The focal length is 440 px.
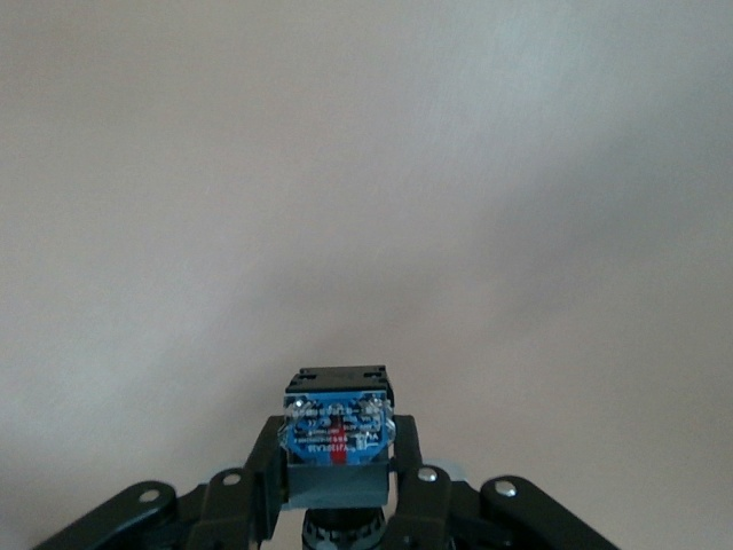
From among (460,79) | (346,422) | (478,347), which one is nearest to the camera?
(346,422)

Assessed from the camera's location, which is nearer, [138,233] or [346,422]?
[346,422]

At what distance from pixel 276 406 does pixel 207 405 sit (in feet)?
0.18

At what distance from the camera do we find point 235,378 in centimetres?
34.0

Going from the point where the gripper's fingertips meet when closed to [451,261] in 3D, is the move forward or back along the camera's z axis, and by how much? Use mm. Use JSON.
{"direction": "forward", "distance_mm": 152}

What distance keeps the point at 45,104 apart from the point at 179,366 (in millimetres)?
212

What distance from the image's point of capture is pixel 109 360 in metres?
0.34

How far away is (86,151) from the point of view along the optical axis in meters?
0.32

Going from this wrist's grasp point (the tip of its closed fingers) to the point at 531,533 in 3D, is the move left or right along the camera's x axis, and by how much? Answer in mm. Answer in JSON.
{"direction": "right", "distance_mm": 45}

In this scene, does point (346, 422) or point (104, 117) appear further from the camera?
point (104, 117)

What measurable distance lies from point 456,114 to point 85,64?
0.857 ft

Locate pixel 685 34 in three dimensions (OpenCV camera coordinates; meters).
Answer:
(0.202, -0.155, 0.282)

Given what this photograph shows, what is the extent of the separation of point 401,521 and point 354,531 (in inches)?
2.44

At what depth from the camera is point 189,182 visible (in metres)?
0.32

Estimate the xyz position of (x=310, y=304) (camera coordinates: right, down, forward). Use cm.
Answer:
(-4.3, 2.0, 32.7)

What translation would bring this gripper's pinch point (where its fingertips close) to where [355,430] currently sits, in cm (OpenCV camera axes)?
(0.7, -1.2, -2.5)

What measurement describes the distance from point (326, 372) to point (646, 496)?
31.4 centimetres

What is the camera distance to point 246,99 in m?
0.31

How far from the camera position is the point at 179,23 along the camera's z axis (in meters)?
0.30

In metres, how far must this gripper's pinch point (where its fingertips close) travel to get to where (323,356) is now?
0.17

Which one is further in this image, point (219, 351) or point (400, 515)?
point (219, 351)

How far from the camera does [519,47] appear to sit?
29.0 centimetres

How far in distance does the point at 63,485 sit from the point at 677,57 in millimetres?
556

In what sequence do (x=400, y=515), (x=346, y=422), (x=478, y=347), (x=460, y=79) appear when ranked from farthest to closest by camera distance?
(x=478, y=347)
(x=460, y=79)
(x=346, y=422)
(x=400, y=515)

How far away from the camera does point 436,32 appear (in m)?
0.29

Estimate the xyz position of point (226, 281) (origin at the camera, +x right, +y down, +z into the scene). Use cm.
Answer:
(-10.6, 0.3, 32.8)

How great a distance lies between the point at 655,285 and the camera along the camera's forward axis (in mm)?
309
